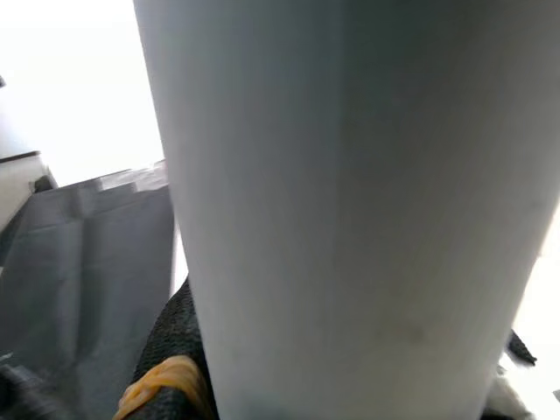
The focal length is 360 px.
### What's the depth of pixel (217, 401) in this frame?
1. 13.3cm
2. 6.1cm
2

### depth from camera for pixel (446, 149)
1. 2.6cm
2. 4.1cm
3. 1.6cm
2

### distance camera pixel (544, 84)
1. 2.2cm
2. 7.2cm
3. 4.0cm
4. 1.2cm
3

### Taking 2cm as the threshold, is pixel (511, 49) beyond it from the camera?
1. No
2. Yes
2

